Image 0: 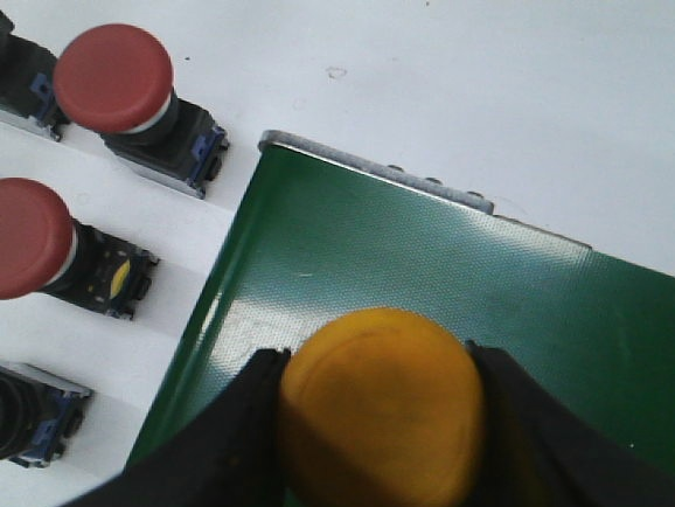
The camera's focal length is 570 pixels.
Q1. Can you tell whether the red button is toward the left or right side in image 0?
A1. left

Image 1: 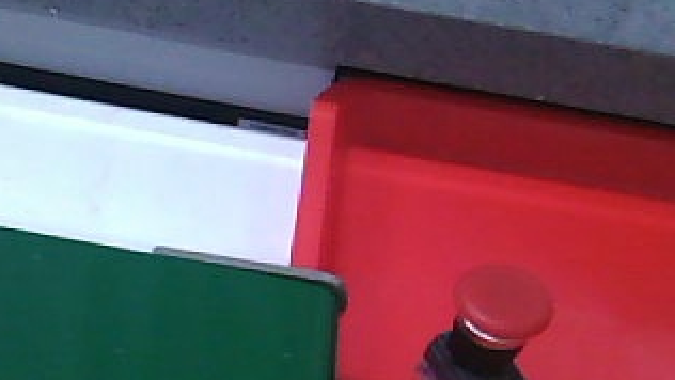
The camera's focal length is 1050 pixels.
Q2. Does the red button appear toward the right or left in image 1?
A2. right

